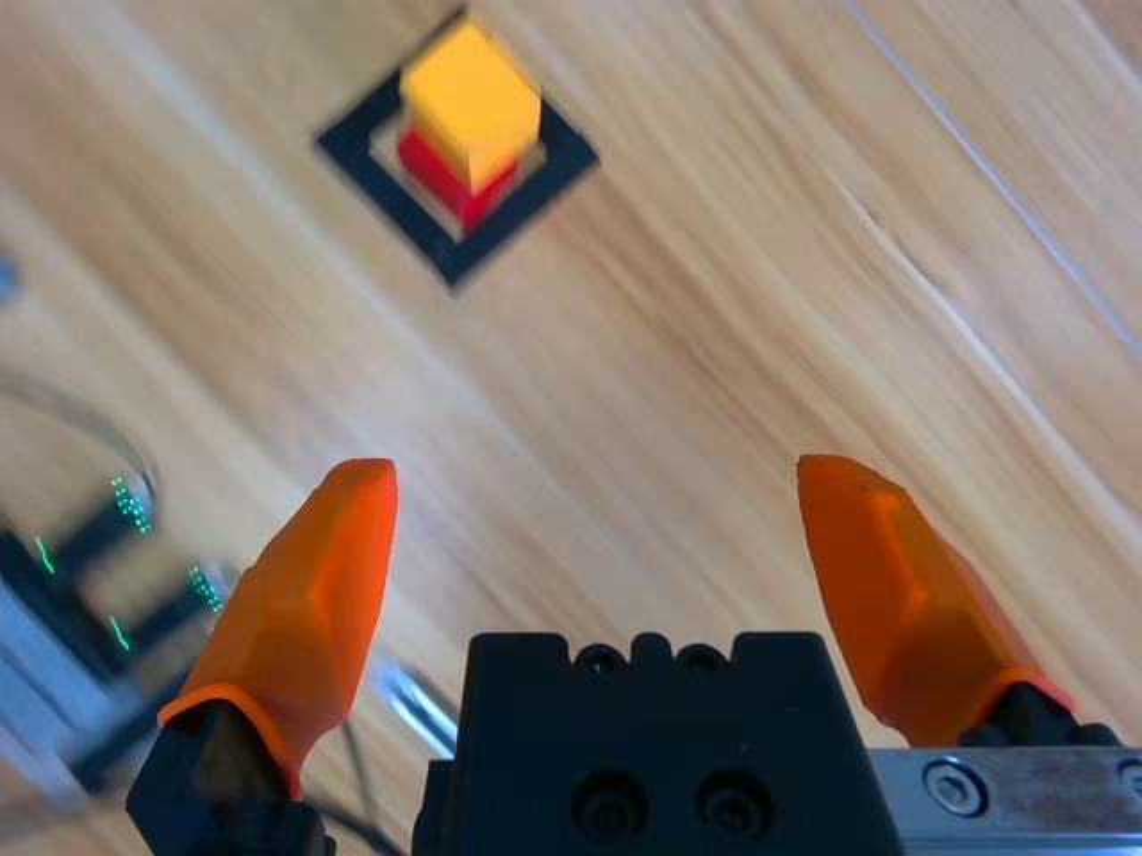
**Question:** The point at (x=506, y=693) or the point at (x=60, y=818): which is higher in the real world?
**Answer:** the point at (x=506, y=693)

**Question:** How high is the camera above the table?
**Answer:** 13.9 inches

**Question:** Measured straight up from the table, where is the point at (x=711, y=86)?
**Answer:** 0.0 inches

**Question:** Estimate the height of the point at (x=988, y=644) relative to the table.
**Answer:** 10.4 inches

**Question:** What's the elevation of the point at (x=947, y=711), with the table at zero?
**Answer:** 10.2 inches

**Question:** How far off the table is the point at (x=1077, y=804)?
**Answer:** 11.3 inches

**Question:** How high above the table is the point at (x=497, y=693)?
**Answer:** 10.9 inches

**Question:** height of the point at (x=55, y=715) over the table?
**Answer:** 0.8 inches

